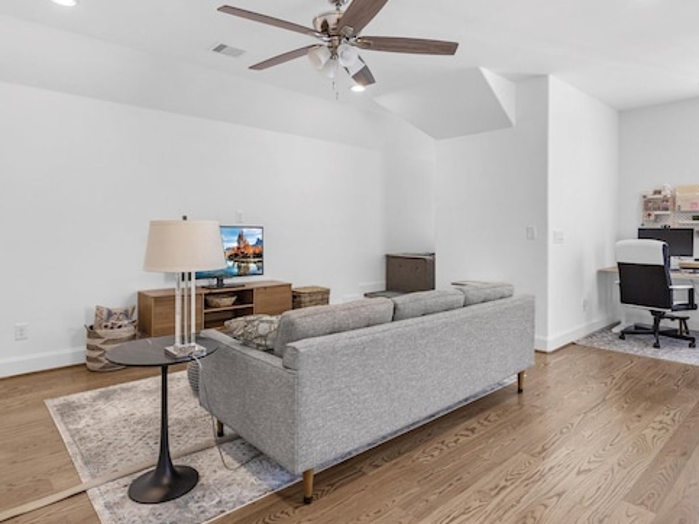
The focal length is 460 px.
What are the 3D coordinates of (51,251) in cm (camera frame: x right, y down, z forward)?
(-263, -10, 408)

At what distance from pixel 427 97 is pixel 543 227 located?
176cm

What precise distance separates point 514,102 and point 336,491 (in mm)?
4025

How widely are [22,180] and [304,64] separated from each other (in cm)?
262

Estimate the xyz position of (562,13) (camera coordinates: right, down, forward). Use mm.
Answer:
(1453, -1698, 3097)

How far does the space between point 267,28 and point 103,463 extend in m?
2.97

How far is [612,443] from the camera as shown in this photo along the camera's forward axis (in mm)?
2715

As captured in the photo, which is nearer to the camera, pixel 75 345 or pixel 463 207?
pixel 75 345

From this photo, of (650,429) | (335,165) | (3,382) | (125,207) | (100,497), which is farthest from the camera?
(335,165)

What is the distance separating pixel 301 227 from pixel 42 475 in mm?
4102

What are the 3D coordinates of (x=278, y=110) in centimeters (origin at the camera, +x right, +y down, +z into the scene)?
(-82, -176, 530)

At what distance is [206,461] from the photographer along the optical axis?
253cm

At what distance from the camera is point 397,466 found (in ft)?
8.11

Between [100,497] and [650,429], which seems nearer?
[100,497]

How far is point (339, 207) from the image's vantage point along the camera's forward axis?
655 centimetres

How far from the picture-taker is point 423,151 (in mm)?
7675

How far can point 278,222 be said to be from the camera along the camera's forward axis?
19.1ft

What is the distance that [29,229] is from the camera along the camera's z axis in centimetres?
396

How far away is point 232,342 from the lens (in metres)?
2.54

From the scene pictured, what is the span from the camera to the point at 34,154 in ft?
12.9

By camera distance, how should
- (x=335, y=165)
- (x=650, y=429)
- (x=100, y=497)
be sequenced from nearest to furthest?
(x=100, y=497) < (x=650, y=429) < (x=335, y=165)

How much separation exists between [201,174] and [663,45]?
14.6ft

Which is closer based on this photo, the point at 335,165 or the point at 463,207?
the point at 463,207
